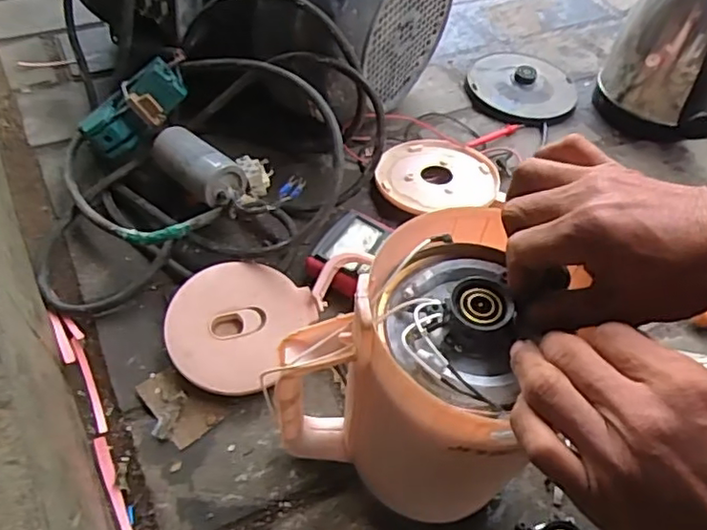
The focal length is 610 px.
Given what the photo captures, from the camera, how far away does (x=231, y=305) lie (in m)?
0.559

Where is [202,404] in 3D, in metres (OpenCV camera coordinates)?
(-0.131, 0.121, 0.526)

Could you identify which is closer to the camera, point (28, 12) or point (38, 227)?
point (38, 227)

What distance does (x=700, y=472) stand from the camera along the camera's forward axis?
0.815 ft

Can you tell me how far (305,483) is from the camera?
0.492 metres

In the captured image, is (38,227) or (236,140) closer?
(38,227)

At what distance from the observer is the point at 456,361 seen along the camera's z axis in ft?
1.188

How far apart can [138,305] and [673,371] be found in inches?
18.85

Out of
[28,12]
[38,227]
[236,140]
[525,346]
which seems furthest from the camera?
[28,12]

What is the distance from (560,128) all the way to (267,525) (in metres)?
0.620

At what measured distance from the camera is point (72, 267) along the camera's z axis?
61.7 cm

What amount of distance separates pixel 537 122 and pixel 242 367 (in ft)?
1.717

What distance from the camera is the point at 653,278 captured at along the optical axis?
11.86 inches

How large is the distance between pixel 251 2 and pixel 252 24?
25mm

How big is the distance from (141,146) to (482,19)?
0.624 meters

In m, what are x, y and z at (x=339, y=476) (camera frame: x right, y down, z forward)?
(-0.011, 0.173, 0.497)

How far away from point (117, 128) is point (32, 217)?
136 millimetres

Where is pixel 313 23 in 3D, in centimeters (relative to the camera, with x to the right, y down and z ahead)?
(-4.0, -24.1, 60.3)

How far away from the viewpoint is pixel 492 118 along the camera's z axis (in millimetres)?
817

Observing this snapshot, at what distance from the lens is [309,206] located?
0.670 meters

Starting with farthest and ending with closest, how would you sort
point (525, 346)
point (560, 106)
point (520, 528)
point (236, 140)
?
point (560, 106), point (236, 140), point (520, 528), point (525, 346)

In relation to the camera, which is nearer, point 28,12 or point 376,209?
point 376,209

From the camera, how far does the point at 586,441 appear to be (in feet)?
0.879
